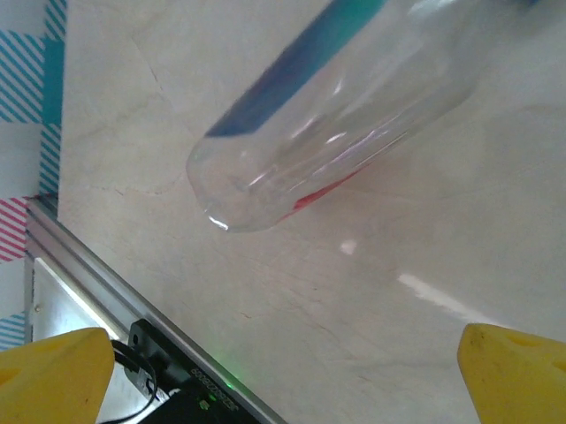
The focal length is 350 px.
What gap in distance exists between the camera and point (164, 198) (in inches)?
10.43

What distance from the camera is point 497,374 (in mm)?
78

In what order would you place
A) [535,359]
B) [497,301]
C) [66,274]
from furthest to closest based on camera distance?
[66,274] → [497,301] → [535,359]

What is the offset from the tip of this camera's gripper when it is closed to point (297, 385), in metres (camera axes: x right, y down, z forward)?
(0.011, 0.077, 0.133)

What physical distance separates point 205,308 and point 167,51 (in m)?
0.185

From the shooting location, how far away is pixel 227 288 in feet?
0.803

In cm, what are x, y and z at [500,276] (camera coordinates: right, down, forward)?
(9.7, 2.8, 15.0)

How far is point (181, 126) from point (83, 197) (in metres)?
0.156

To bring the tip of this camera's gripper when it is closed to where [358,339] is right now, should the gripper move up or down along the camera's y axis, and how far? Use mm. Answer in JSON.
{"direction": "down", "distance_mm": 36}

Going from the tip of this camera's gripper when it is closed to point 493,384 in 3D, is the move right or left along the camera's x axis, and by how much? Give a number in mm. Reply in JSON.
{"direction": "right", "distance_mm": 48}

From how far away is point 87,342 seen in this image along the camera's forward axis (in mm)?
83

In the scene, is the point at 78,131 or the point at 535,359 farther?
the point at 78,131

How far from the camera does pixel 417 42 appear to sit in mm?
152

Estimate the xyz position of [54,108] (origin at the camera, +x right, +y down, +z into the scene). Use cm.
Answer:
(-24.8, -11.6, 38.0)

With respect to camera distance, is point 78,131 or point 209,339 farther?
point 78,131

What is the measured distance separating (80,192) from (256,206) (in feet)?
0.785

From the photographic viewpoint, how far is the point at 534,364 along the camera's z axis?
0.221 feet

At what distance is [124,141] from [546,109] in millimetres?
272

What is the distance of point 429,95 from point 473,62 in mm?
20

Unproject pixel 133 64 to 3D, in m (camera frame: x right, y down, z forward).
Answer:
(-0.109, -0.111, 0.257)

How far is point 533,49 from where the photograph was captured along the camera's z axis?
13.1 cm

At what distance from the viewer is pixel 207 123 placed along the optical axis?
0.746ft

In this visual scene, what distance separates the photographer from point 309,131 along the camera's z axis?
0.522 ft

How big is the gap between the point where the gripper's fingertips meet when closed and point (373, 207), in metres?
0.103

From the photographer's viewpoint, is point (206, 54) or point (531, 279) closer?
point (531, 279)

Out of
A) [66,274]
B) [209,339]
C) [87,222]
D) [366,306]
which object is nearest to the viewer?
[366,306]

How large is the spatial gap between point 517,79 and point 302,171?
9.2 centimetres
